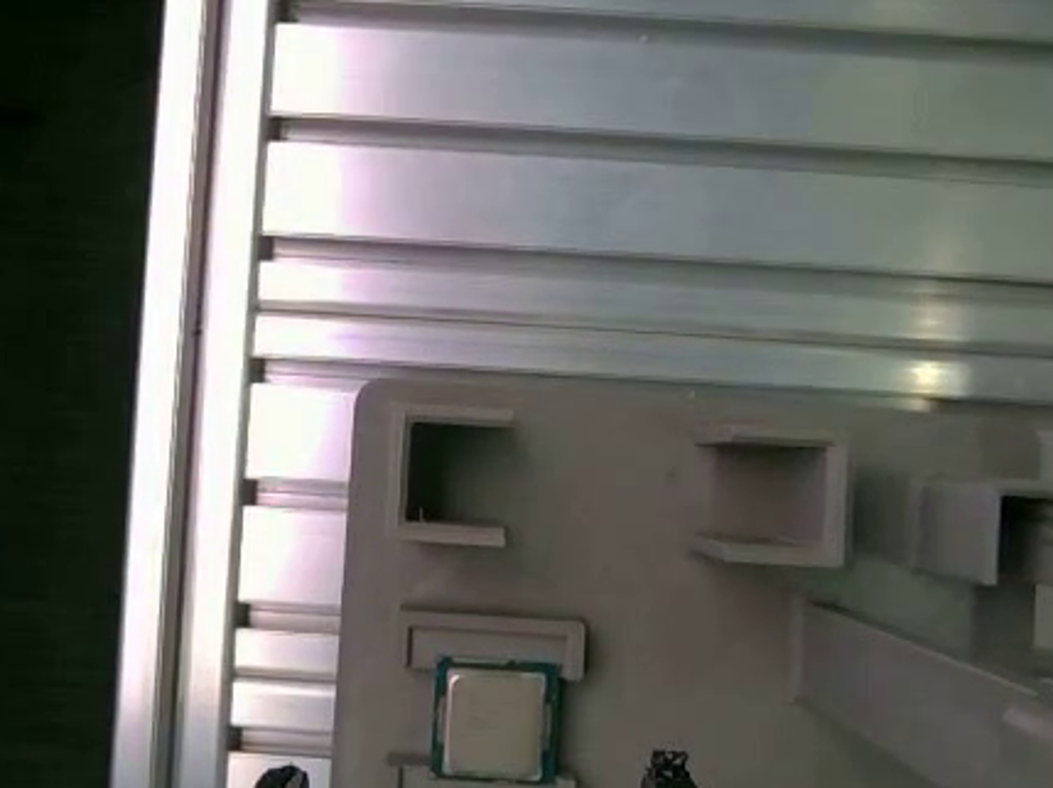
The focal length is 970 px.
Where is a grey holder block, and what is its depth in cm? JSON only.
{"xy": [428, 634], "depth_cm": 29.9}
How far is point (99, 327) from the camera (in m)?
1.204
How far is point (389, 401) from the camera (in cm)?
31.3
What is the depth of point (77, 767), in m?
1.176
